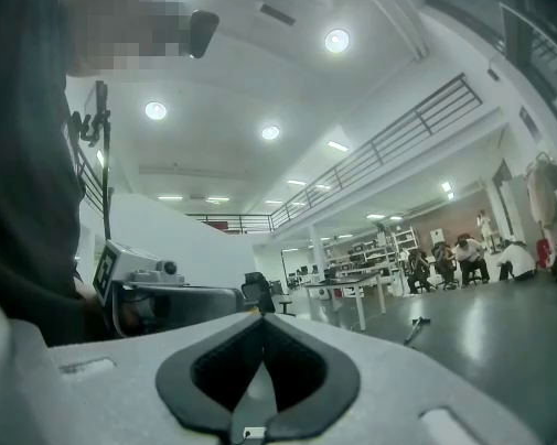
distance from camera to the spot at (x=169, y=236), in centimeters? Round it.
I'd say 357 centimeters.

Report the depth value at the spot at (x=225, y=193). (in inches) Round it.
I'd estimate 335 inches.

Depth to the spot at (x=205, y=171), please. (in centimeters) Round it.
649 centimeters.

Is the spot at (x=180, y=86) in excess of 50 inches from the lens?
yes

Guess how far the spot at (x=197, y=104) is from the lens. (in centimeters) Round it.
It's roughly 361 centimeters from the lens.

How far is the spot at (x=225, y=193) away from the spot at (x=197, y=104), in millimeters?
roughly 5223 millimeters

